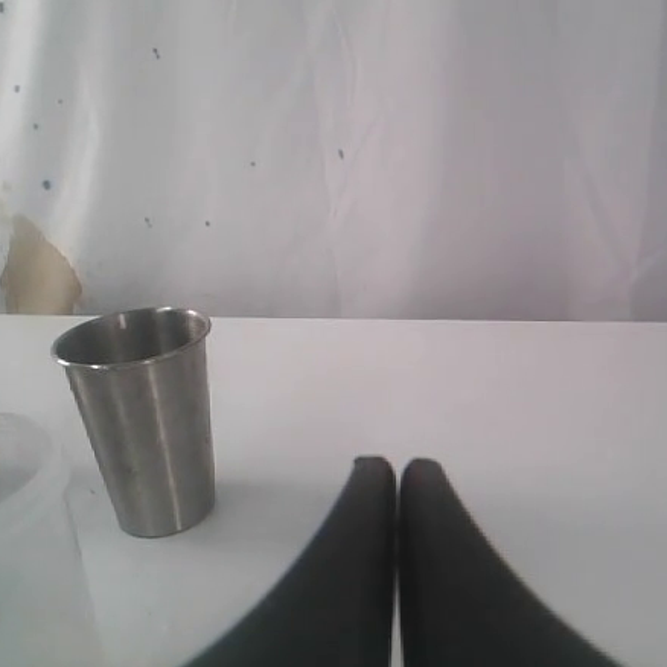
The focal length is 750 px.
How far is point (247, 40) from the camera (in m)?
0.763
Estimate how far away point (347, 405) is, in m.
0.585
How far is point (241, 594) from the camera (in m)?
0.382
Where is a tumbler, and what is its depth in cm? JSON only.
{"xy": [142, 419], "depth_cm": 38.4}
